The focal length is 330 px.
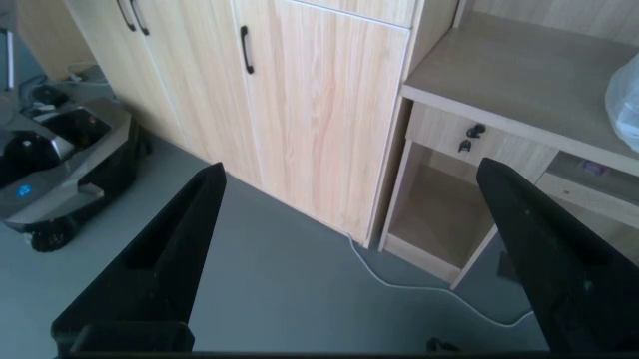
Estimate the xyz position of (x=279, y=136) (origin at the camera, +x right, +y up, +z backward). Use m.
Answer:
(-0.115, 0.150, -1.018)

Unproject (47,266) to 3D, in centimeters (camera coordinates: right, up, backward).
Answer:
(-92.6, -28.2, -114.1)

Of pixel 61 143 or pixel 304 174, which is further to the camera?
pixel 61 143

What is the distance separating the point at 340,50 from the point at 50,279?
3.915 feet

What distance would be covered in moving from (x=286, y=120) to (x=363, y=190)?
1.012 ft

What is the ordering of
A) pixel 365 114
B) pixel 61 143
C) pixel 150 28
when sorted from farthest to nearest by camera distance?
1. pixel 61 143
2. pixel 150 28
3. pixel 365 114

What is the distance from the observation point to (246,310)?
41.57 inches

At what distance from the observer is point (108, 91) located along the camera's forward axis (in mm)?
1703

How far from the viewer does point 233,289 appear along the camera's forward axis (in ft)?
3.601

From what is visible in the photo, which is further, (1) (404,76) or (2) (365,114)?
(2) (365,114)

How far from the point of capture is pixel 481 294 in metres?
1.097

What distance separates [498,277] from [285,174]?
816 millimetres

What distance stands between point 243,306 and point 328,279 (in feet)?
0.962

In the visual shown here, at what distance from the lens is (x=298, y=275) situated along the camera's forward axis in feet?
3.714

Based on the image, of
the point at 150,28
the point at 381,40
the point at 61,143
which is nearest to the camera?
the point at 381,40

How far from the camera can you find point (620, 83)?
0.611 meters

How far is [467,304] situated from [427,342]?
19.4cm

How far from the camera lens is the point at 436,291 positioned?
110.3cm

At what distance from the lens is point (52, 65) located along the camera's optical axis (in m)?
1.700

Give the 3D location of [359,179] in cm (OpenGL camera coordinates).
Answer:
(12.6, 1.7, -95.7)

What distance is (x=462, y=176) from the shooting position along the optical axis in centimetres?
122.6

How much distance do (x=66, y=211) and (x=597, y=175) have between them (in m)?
1.492

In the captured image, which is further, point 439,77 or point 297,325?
point 297,325
